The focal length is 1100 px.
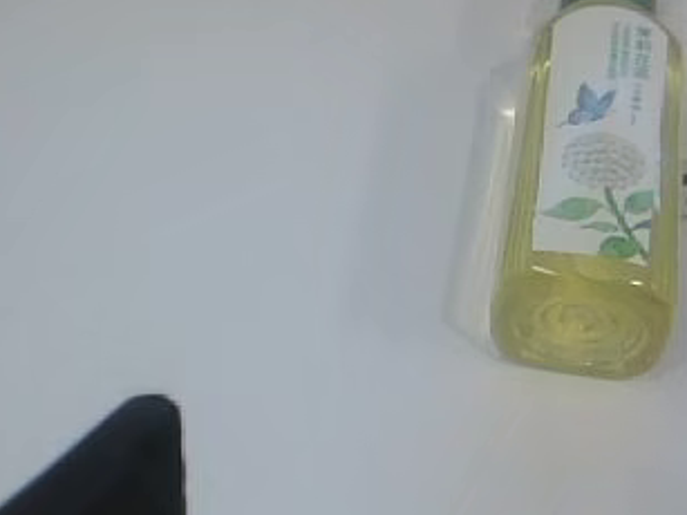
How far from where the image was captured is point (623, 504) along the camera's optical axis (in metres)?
0.370

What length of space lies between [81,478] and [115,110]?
0.386 m

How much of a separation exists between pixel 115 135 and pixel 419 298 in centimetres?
14.8

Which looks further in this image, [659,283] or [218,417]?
[218,417]

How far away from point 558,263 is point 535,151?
0.050 metres

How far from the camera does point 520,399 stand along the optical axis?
39.2 centimetres

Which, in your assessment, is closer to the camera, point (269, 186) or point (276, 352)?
point (276, 352)

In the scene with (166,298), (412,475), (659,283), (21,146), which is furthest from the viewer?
(21,146)

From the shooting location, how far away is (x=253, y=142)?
1.514ft

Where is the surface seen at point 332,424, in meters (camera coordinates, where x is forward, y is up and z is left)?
(0.389, -0.058, 0.004)

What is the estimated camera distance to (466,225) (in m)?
0.435

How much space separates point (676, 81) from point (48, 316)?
0.814ft

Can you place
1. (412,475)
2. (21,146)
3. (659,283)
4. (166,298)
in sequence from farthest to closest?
(21,146) > (166,298) > (412,475) > (659,283)

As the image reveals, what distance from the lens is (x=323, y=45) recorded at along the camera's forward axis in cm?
49.2

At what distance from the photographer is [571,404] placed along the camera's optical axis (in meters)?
0.391

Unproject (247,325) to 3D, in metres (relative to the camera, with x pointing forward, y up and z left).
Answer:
(0.412, -0.025, 0.035)

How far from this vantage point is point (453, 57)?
48.7 cm

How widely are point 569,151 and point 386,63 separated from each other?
0.135 meters

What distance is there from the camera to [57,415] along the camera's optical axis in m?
0.395

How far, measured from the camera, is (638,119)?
15.03 inches

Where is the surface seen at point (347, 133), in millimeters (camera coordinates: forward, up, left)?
(464, 52, -2)

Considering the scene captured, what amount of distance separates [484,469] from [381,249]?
9.6cm

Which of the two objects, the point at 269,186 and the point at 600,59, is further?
the point at 269,186
